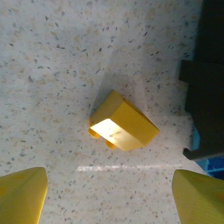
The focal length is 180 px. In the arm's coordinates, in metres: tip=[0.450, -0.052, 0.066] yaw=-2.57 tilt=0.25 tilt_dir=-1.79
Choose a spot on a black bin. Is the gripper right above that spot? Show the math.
Black bin: at (223, 103)
Spot straight below the gripper: (98, 137)
Gap right in the image ~ 0.063 m
Gap up in the image ~ 0.037 m
Image right, in the arm's axes = (cos(yaw), sin(yaw)) = (cos(-2.57), sin(-2.57)) = (-0.841, -0.541)
Image up, in the arm's axes = (-sin(yaw), cos(yaw)) = (0.541, -0.841)
Move = gap right * image right + gap up * image up = 0.063 * (-0.841, -0.541) + 0.037 * (0.541, -0.841) = (-0.033, -0.065) m
New position = tip + move = (0.450, -0.052) + (-0.033, -0.065) = (0.417, -0.117) m
Length of the move = sqrt((-0.033)**2 + (-0.065)**2) = 0.073 m
Lined up (within 0.02 m)? 0.073 >= 0.02, so no
